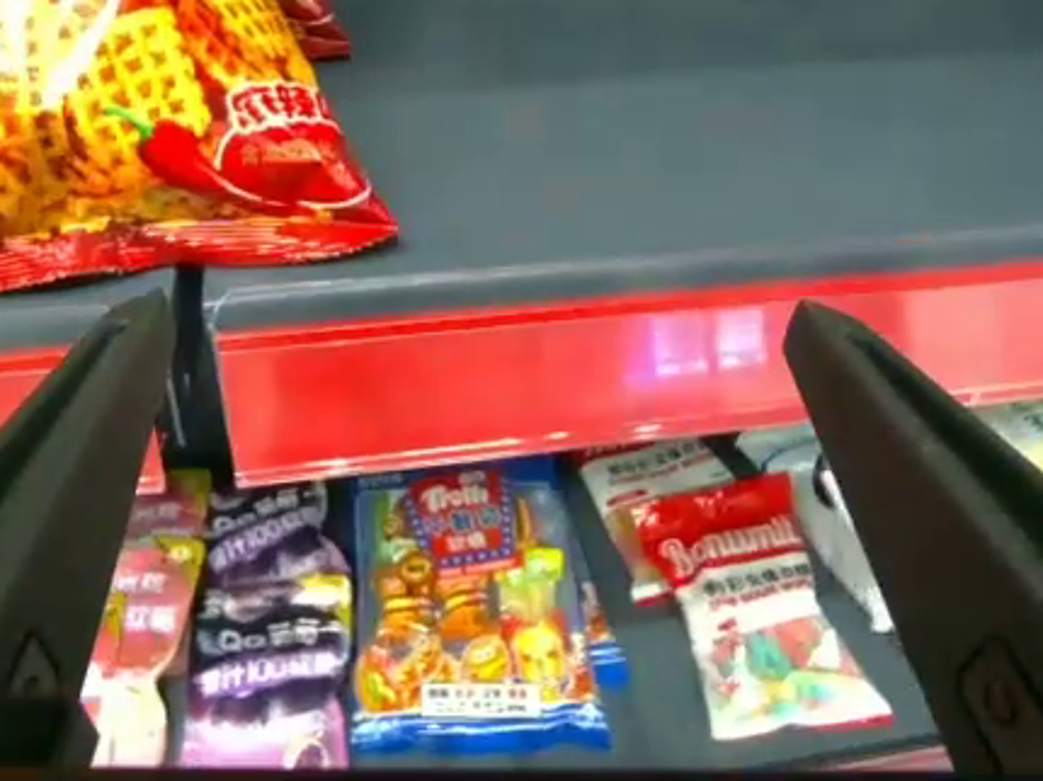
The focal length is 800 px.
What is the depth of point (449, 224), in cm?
21.1
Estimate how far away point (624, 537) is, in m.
0.564
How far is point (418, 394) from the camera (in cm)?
19.3
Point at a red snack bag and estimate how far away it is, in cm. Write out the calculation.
Pixel: (784, 680)
Opposite edges: (716, 491), (801, 723)
Apparent span = √((801 − 716)² + (723 − 491)²) = 247 px
Physical span ≈ 15.3 cm
Depth = focal length × physical span / apparent span = 800 × 15.3 / 247 = 49.6 cm
